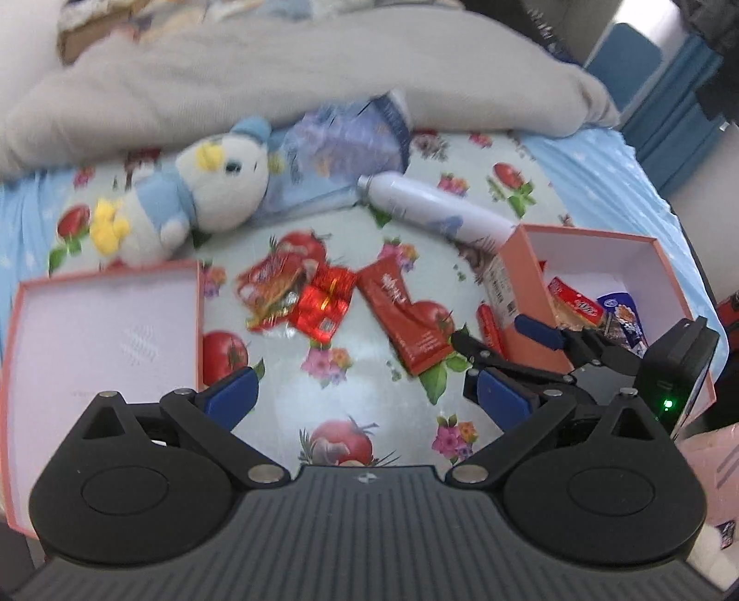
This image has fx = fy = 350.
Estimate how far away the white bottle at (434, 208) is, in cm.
49.2
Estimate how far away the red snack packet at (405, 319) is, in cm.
43.2
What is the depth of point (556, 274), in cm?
51.0
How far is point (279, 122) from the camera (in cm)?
48.7
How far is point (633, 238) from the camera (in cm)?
44.4
